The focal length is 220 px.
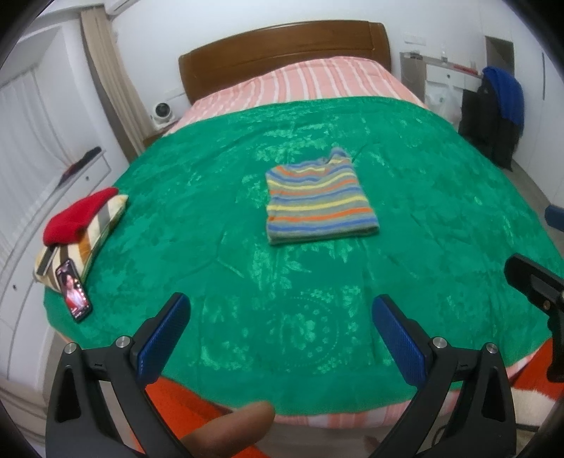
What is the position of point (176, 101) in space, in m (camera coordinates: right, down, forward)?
(-0.993, -1.272, 1.649)

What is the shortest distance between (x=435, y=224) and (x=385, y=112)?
64.7cm

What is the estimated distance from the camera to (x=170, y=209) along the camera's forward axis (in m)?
0.489

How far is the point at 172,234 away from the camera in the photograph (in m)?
0.421

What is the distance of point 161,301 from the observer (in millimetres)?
309

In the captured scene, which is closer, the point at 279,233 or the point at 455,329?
the point at 455,329

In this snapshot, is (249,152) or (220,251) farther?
(249,152)

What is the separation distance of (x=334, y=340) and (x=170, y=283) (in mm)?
275

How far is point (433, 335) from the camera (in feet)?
0.669

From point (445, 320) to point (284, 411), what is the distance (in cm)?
23.3

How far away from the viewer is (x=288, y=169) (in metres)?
0.481

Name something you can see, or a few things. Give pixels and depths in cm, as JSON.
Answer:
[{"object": "striped sweater", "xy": [319, 203], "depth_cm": 37.2}, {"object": "green blanket", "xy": [247, 183], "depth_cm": 49.5}]

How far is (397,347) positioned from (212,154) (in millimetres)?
711

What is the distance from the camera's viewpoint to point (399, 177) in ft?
1.370

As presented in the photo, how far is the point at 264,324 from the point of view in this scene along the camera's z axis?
0.265 meters

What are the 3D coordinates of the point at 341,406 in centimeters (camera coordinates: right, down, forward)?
(7.0, 19.5, 18.2)

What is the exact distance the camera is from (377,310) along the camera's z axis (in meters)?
0.096
